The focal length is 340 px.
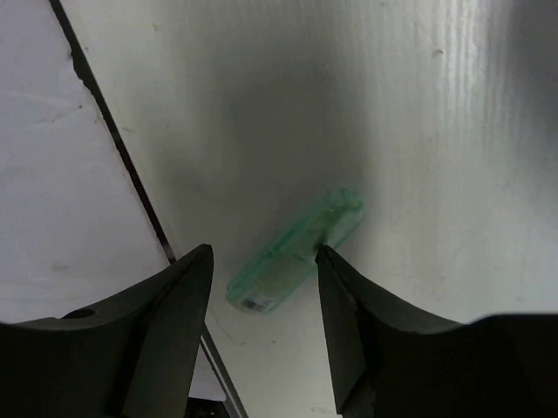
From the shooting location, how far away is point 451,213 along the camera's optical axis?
0.140m

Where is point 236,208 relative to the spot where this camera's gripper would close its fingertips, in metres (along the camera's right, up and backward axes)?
(-0.014, 0.019, -0.014)

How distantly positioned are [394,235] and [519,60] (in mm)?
77

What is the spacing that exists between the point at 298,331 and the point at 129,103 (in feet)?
0.481

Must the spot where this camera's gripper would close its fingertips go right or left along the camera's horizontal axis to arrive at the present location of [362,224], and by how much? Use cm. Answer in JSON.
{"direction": "right", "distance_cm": 4.3}

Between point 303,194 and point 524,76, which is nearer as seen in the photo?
point 524,76

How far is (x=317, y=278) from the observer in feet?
0.524

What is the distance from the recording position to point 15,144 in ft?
0.566

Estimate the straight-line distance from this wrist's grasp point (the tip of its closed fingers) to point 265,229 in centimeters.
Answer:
1.8

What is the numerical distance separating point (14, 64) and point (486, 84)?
0.630 ft

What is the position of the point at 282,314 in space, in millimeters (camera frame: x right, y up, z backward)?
(2, -57, -192)

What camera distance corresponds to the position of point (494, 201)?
5.25 inches

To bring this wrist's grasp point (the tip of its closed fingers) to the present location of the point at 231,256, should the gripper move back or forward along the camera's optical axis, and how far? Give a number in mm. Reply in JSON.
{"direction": "forward", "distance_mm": 29}

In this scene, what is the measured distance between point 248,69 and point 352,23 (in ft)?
0.134

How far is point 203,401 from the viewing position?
0.254 m

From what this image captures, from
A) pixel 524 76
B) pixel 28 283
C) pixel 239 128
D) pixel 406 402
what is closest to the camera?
pixel 406 402

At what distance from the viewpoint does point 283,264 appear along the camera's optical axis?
0.531 ft

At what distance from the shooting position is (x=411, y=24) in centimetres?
11.1

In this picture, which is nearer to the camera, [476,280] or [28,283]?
[476,280]

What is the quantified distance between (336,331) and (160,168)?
10.9 centimetres

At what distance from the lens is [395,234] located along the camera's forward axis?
0.494 ft

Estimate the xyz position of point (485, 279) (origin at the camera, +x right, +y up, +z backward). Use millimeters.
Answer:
(92, -30, -151)

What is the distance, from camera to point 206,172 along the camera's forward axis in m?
0.157

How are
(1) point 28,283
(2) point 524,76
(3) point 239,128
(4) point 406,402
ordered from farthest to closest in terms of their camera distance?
(1) point 28,283 > (3) point 239,128 > (2) point 524,76 > (4) point 406,402

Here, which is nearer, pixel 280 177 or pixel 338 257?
pixel 338 257

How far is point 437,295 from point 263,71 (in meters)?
0.127

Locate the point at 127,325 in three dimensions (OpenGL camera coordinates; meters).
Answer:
(-0.030, -0.022, -0.068)
